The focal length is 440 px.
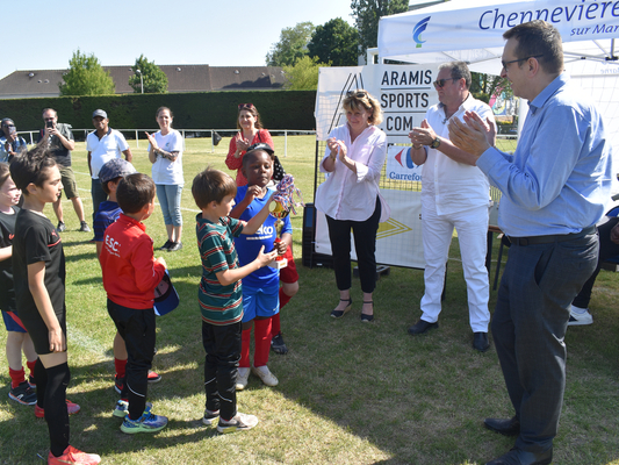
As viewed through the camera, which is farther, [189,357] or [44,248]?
[189,357]

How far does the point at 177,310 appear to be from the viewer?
4.61m

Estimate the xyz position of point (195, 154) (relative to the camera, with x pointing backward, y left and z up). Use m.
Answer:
(-21.13, 5.48, 3.77)

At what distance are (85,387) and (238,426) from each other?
4.29 feet

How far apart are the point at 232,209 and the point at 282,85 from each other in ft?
249

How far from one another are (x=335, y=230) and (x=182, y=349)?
1.78 meters

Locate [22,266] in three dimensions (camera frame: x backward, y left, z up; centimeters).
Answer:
(-222, 146, -17)

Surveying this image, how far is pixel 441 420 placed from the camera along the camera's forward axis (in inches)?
116

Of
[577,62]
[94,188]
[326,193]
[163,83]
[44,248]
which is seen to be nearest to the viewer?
[44,248]

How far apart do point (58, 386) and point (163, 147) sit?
4.67 m

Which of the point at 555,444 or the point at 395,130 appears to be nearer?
the point at 555,444

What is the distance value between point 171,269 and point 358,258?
281 cm

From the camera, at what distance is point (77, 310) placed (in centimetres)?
459

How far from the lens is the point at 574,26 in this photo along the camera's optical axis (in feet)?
13.3

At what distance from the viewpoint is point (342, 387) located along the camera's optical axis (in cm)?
330

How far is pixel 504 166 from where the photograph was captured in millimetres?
2153

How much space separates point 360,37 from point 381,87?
206 ft

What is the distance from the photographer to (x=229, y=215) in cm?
293

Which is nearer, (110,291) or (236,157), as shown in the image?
(110,291)

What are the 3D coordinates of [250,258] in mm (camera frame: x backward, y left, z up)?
(-3089, 416, -183)

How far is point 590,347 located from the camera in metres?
3.93

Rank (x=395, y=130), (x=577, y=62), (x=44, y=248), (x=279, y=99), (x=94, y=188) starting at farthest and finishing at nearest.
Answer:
1. (x=279, y=99)
2. (x=577, y=62)
3. (x=94, y=188)
4. (x=395, y=130)
5. (x=44, y=248)

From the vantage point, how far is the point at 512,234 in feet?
7.62
